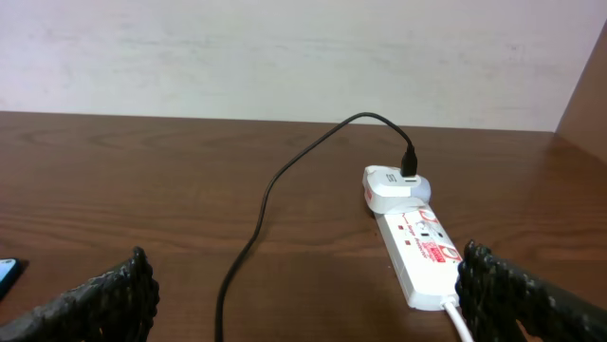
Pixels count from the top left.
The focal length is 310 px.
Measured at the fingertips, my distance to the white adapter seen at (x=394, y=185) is 25.9 centimeters.
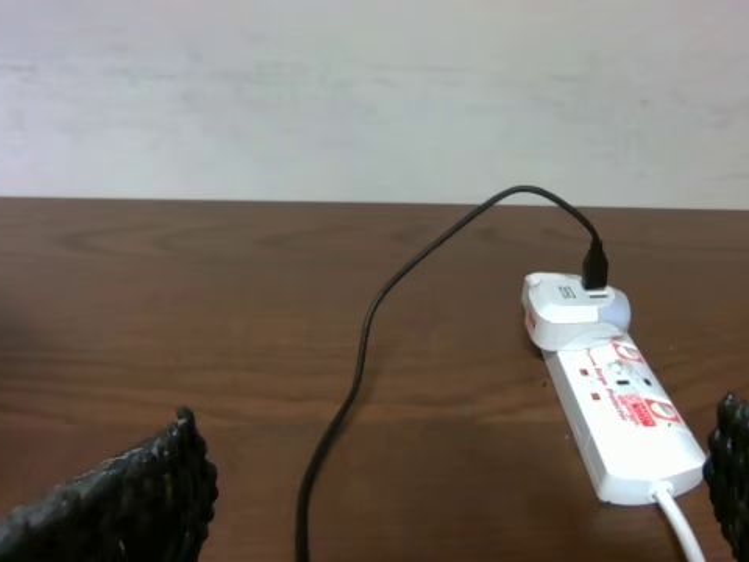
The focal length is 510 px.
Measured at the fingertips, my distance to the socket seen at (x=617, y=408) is 23.0 centimeters.
